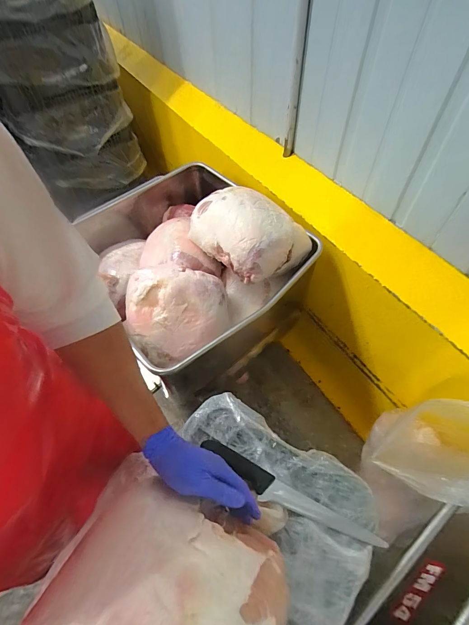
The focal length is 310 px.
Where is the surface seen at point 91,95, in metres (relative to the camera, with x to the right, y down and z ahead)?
(-0.666, -1.012, 1.434)

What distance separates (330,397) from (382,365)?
0.375m

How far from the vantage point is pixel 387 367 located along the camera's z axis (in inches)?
39.63

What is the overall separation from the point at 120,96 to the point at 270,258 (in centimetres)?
136.5

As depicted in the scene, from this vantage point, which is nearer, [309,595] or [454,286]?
[309,595]

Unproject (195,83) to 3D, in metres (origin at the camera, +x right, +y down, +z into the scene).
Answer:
(-0.181, -1.072, 1.438)

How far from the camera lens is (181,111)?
1547 millimetres

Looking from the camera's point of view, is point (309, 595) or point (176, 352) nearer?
point (309, 595)

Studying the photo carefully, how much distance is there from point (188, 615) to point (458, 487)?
502mm

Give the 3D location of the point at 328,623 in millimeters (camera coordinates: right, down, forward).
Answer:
(131, 431, 426)

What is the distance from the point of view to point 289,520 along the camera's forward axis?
1.630ft

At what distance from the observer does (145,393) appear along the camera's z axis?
0.427 metres

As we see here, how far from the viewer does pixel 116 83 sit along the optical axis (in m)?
1.519

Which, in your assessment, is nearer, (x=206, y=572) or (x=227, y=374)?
(x=206, y=572)

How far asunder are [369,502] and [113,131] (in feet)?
6.392

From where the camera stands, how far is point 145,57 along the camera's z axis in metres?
1.800

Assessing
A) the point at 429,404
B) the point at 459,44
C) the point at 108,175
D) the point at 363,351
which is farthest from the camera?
the point at 108,175

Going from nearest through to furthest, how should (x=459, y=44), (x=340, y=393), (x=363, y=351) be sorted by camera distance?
(x=459, y=44), (x=363, y=351), (x=340, y=393)

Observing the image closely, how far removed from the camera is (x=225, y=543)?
0.364 meters

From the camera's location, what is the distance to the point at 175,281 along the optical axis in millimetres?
817

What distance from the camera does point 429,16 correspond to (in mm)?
595

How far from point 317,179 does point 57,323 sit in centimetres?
99.1

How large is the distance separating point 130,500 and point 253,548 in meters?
0.169
